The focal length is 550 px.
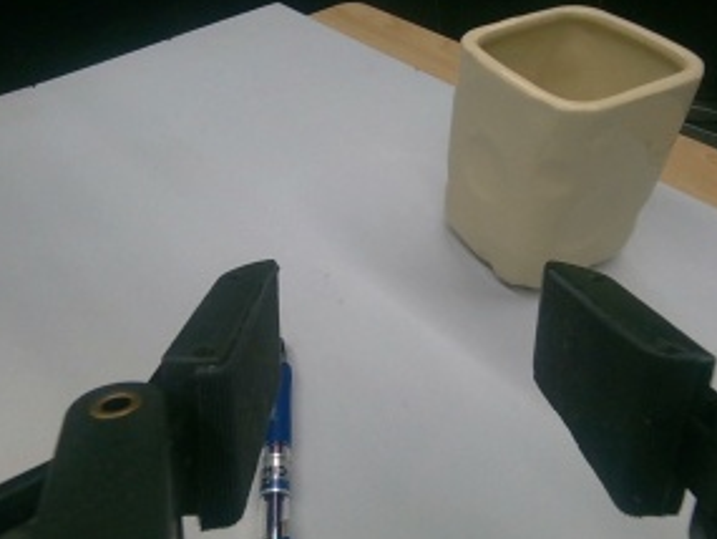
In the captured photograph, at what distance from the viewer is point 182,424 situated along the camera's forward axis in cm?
6.7

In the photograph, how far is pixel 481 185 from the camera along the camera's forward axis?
10.24 inches

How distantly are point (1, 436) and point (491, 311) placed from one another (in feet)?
0.745

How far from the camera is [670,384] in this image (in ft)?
0.226

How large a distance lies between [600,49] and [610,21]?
0.013 metres

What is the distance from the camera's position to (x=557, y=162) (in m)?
0.219

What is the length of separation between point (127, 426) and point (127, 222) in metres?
0.286

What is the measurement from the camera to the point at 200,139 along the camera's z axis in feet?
1.266

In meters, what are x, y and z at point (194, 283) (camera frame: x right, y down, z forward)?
(-0.087, 0.007, 0.288)

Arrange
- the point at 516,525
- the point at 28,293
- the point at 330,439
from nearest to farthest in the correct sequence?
1. the point at 516,525
2. the point at 330,439
3. the point at 28,293

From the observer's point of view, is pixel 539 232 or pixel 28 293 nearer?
pixel 539 232

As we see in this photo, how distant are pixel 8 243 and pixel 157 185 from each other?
90 mm

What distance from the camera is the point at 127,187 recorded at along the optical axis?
1.132ft

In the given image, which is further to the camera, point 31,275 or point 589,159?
point 31,275

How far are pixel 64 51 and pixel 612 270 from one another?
1027mm

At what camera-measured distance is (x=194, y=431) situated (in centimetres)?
6.7

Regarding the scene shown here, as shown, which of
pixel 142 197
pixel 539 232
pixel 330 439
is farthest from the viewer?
pixel 142 197

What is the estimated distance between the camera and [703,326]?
0.267 meters

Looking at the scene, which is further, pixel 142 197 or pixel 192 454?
pixel 142 197

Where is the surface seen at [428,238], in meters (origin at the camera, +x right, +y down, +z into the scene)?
(0.040, -0.018, 0.313)

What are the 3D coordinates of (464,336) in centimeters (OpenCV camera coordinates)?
(5.1, 3.2, 26.4)

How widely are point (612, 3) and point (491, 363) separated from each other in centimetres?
192.8

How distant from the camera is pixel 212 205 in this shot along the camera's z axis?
1.093 feet
